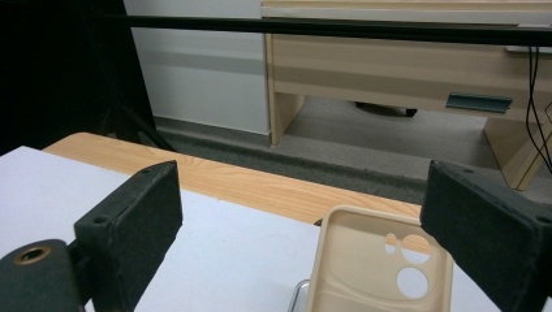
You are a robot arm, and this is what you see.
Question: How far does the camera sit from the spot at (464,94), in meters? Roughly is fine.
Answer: 1.13 meters.

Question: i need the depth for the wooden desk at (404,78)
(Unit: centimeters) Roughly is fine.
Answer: 118 centimeters.

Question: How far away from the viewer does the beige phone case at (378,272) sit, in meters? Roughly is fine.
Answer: 0.18 meters.

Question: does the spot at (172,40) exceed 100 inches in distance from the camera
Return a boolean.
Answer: False

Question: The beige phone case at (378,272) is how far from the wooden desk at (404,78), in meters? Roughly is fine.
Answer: 1.18 meters.

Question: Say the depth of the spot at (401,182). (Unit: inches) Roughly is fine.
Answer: 53 inches.

